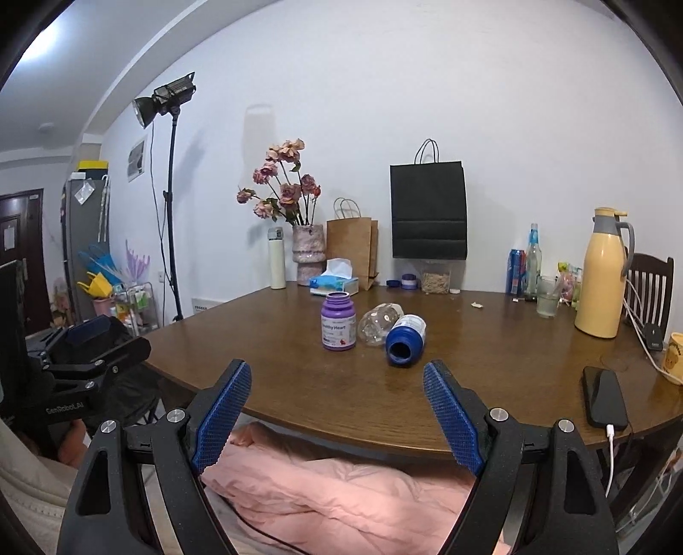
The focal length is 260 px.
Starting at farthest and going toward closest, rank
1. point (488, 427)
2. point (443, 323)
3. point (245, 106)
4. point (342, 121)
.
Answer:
point (245, 106)
point (342, 121)
point (443, 323)
point (488, 427)

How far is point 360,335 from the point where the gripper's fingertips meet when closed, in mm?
365

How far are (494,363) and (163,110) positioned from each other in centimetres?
152.2

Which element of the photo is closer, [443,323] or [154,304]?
[443,323]

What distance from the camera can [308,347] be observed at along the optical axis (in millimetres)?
492

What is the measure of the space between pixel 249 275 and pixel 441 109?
1164mm

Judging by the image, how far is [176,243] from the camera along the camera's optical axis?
146.5 centimetres

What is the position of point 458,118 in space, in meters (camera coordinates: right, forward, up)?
(0.463, 0.765, 0.653)

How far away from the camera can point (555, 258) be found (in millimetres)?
740

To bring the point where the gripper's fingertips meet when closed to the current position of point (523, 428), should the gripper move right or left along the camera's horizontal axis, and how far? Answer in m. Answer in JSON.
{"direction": "right", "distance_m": 0.061}

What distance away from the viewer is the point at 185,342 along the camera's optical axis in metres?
0.499

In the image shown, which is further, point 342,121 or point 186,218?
point 186,218

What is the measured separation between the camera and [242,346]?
490 millimetres

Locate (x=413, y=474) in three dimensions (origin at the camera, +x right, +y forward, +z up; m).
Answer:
(0.106, 0.286, -0.255)

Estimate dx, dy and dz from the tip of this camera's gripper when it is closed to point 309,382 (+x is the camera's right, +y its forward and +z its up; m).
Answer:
(-0.042, 0.244, -0.102)

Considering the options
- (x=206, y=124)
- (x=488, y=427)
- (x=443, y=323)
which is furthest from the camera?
(x=206, y=124)

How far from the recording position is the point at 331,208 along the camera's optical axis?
1042 mm

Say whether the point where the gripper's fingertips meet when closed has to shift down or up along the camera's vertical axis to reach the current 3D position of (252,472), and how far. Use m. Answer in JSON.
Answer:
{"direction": "down", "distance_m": 0.195}

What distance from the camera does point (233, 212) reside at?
1.235m

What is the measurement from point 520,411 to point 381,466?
19.4 cm

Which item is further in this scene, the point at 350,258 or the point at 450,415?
the point at 350,258

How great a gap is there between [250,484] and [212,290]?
1335 mm

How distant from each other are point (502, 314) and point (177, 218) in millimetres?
1763

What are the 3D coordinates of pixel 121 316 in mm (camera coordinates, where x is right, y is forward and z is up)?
(-1723, 1569, -213)

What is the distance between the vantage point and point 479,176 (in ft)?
2.618

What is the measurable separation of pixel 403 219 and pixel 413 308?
1.019 ft

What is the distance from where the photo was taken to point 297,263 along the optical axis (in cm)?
103.7
